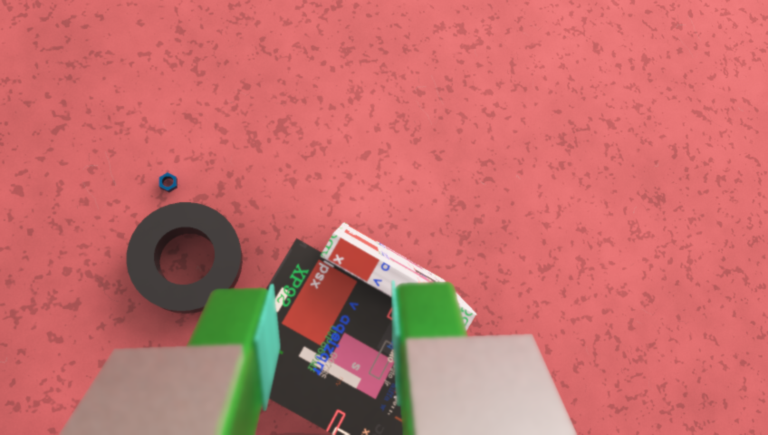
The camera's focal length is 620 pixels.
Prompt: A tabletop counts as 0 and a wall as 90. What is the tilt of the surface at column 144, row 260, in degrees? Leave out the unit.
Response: 0

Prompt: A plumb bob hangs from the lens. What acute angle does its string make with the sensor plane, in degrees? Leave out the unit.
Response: 73

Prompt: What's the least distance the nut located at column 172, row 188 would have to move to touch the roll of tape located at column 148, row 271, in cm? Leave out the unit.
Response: 1.2

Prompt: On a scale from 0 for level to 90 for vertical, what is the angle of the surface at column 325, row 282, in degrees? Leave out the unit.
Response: 0

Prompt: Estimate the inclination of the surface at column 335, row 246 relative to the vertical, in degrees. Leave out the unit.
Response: 73

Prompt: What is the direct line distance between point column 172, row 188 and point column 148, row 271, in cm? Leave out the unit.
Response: 5.3

